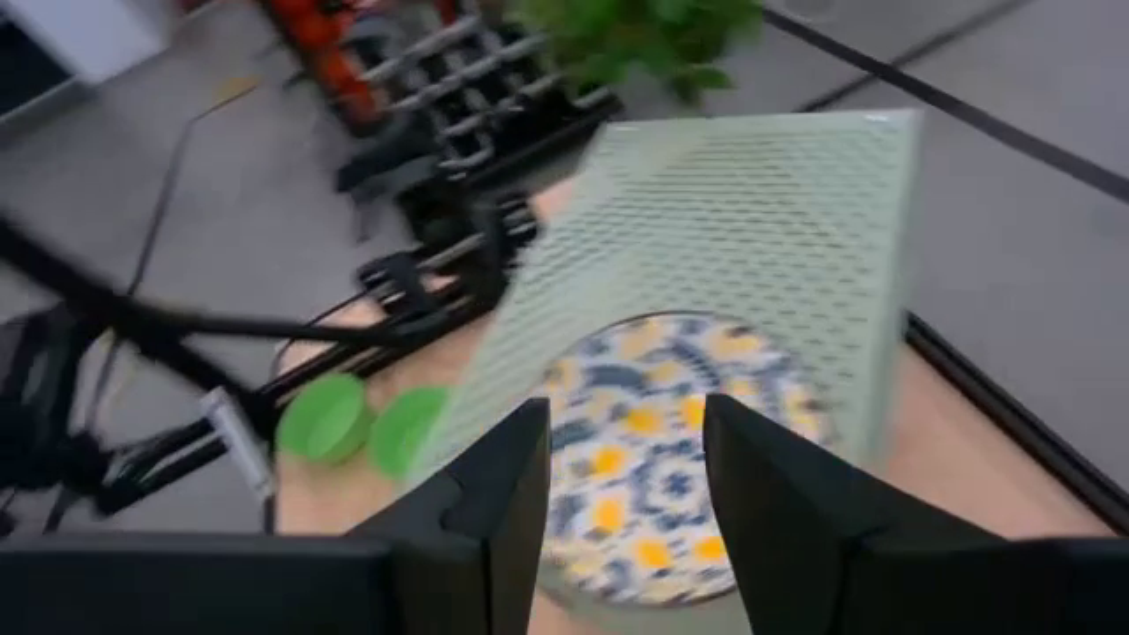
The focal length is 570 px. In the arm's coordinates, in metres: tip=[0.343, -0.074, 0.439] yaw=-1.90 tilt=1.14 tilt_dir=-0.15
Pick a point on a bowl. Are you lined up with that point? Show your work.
Bowl: pixel (662, 424)
Going straight down, the gripper lands: below the image
Offset right in the image ≈ -0.016 m
Offset up in the image ≈ 0.084 m
Image right, in the arm's axes = (cos(yaw), sin(yaw)) = (cos(-1.90), sin(-1.90)) = (-0.323, -0.946)
Image up, in the arm's axes = (-sin(yaw), cos(yaw)) = (0.946, -0.323)
Move = offset right × image right + offset up × image up = -0.016 × (-0.323, -0.946) + 0.084 × (0.946, -0.323) = (0.085, -0.012) m
Goal = tip + move = (0.343, -0.074) + (0.085, -0.012) = (0.428, -0.086) m
Length of the move = √(0.085² + (-0.012)²) = 0.086 m
Lined up (within 0.02 m)? 0.086 ≥ 0.02, so no
